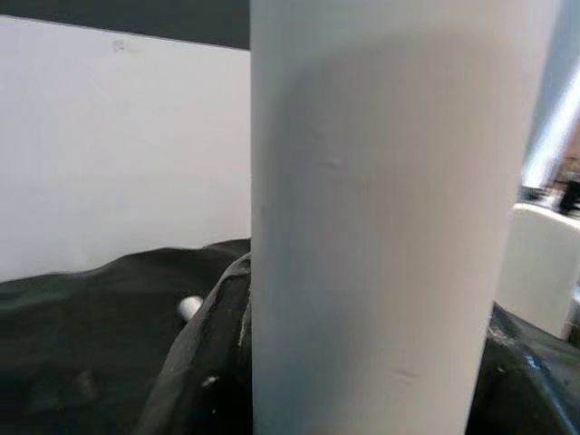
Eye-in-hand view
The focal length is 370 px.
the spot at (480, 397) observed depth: 6cm
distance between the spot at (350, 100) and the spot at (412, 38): 1cm
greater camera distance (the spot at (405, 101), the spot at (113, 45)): the spot at (113, 45)
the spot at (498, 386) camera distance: 6cm
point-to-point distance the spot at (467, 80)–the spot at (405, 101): 1cm
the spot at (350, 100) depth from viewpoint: 5cm
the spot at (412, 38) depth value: 5cm
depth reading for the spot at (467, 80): 5cm
